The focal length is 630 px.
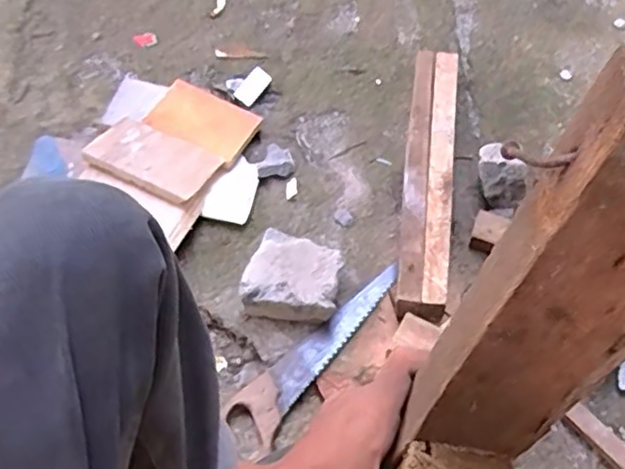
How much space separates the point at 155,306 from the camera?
17.12 inches

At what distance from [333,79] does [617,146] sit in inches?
41.20

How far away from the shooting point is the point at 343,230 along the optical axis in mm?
1011

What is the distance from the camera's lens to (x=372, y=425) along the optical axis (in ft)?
1.13

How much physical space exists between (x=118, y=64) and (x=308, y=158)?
40.5cm

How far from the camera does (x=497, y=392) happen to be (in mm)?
280

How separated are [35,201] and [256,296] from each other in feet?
1.63

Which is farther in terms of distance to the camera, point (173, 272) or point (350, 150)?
point (350, 150)

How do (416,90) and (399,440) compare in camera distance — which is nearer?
(399,440)

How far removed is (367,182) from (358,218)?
0.238ft

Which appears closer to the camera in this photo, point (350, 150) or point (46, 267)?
point (46, 267)

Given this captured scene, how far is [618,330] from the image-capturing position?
0.754ft

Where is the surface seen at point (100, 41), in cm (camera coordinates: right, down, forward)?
(-39.1, -35.8, 119.7)

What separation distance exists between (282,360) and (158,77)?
591 mm

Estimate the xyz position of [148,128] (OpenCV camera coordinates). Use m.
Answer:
(-0.266, -0.173, 1.047)

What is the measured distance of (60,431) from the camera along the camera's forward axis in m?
0.39

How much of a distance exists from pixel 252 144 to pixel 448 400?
2.762ft

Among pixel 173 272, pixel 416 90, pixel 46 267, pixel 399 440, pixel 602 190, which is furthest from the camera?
pixel 416 90

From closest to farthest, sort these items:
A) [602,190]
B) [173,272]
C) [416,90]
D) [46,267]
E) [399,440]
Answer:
[602,190]
[399,440]
[46,267]
[173,272]
[416,90]

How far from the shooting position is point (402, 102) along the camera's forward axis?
1144 millimetres

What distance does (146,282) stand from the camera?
424mm

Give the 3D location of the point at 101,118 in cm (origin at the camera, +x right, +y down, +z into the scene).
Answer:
(-34.8, -19.2, 107.2)

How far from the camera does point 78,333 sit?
394 mm
